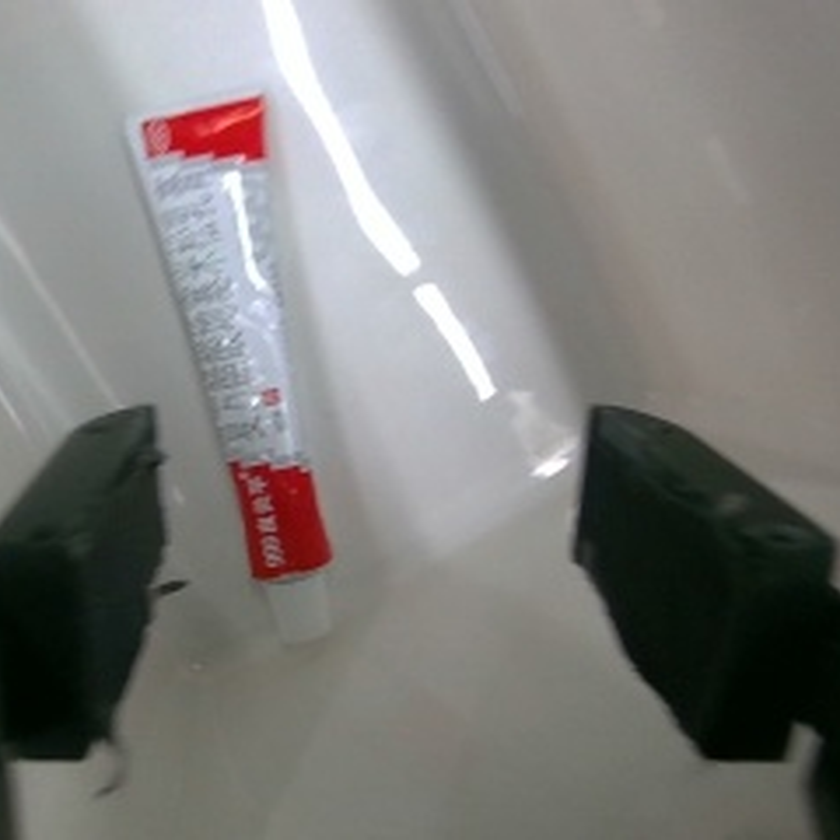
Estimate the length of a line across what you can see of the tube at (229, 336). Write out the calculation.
Actual size ≈ 12.1 cm
Edge pixels: (196, 111), (267, 589)
Size in the image = sqrt((267 - 196)^2 + (589 - 111)^2) = 483 px
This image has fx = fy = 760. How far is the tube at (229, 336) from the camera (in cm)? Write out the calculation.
Depth = focal length * actual size / size in the image = 760 * 12.1 / 483 = 19.0 cm
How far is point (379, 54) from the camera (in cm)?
18.7
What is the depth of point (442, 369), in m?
0.197
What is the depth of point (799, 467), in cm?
20.5
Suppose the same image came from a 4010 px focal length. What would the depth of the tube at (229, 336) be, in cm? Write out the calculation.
Depth = focal length * actual size / size in the image = 4010 * 12.1 / 483 = 100.5 cm
